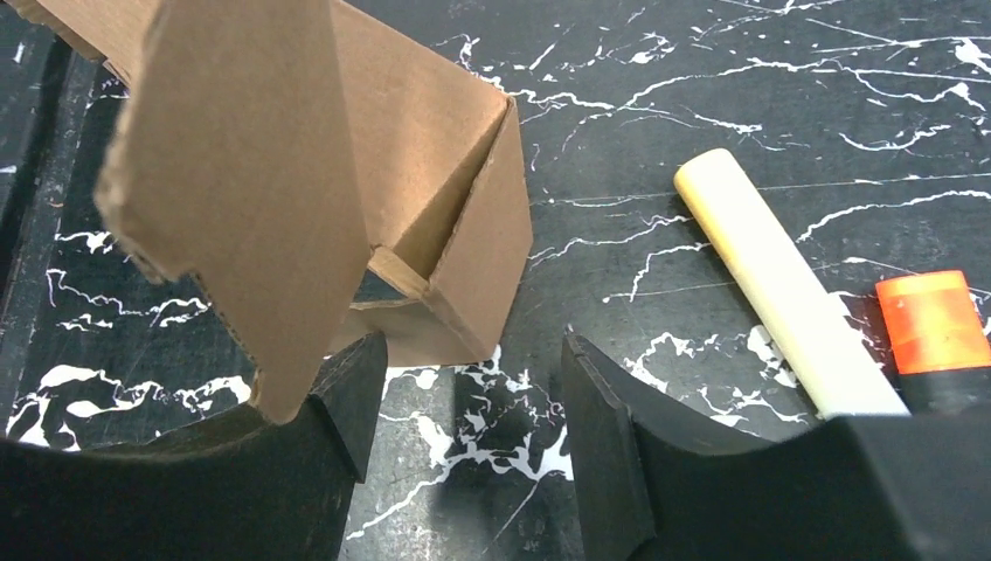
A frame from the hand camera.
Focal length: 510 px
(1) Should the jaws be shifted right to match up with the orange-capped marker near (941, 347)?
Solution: yes
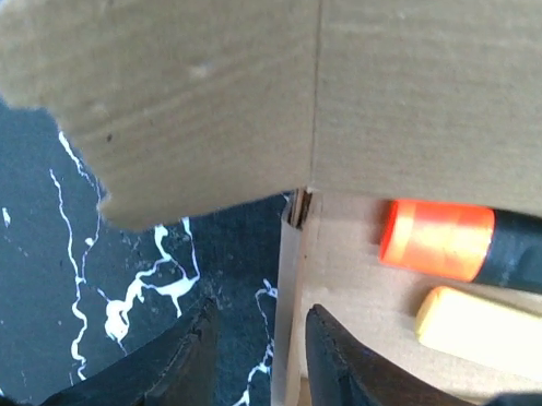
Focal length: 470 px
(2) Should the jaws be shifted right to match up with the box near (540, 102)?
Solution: yes
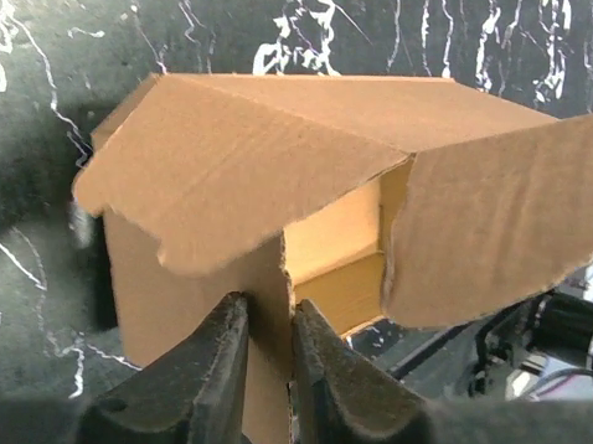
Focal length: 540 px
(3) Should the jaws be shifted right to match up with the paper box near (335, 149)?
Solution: yes
